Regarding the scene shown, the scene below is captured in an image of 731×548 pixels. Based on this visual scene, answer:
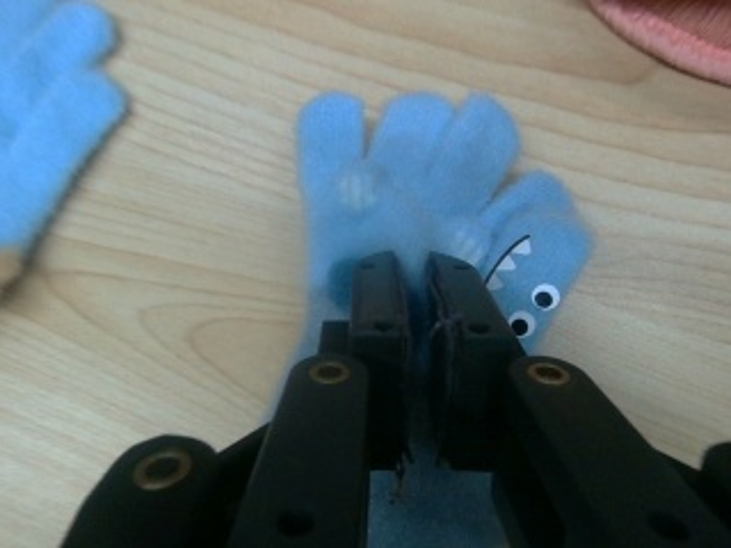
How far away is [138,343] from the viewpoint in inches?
5.29

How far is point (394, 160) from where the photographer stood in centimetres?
12.0

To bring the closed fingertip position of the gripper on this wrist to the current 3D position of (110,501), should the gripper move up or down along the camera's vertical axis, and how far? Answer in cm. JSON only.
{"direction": "down", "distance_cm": 1.7}

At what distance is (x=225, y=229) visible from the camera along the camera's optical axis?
0.144 metres

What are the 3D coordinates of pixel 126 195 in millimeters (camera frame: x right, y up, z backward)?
(-71, 24, -147)

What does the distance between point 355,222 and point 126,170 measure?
0.273 ft

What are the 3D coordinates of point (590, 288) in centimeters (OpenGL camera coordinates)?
(6.2, -0.4, -13.7)

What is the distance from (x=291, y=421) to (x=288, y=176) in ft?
0.328

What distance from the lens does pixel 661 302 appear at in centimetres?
13.6

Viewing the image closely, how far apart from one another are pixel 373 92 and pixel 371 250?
71 mm

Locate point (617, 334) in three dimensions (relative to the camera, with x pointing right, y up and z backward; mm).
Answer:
(68, -16, -134)

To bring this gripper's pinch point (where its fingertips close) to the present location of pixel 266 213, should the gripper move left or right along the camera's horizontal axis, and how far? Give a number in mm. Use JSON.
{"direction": "left", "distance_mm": 37}

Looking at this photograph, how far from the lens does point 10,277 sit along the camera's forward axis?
0.129 m

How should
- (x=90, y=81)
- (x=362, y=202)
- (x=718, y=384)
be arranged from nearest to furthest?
(x=362, y=202) → (x=718, y=384) → (x=90, y=81)

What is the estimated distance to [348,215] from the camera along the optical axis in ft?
0.362

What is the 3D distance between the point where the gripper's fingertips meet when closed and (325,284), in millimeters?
18

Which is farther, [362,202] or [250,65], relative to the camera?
[250,65]

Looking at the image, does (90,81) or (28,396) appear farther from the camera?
(90,81)

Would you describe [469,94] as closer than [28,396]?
No

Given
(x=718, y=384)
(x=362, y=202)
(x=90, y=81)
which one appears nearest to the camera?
(x=362, y=202)

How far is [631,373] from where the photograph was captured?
0.131 meters

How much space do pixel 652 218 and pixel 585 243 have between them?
47 millimetres

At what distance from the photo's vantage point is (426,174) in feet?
0.390

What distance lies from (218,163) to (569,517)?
13.2cm

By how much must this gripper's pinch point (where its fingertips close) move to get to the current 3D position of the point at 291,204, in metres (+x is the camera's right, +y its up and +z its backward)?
(-0.029, 0.027, -0.033)

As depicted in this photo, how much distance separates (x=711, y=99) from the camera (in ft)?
0.506

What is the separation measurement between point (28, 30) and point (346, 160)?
0.118 meters
